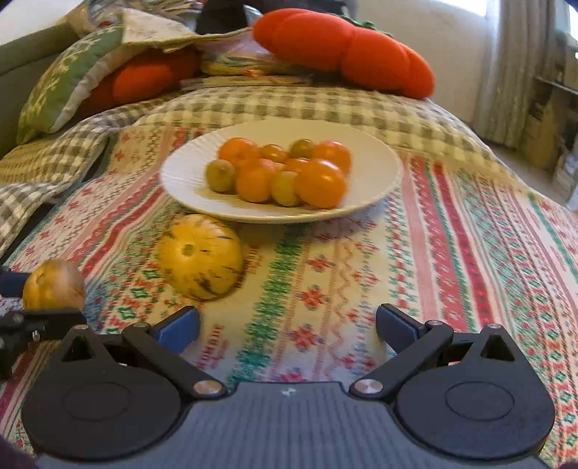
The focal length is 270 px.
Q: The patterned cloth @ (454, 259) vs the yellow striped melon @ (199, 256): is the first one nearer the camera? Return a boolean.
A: false
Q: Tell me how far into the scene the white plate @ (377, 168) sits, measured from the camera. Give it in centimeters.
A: 22.6 cm
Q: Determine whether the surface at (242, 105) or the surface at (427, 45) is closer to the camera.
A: the surface at (242, 105)
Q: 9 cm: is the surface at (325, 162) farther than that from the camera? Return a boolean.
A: true
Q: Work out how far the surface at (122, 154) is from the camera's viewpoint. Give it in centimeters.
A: 33.5 cm
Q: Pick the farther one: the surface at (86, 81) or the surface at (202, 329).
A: the surface at (86, 81)
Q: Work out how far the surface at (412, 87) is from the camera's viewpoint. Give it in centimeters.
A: 38.5 cm
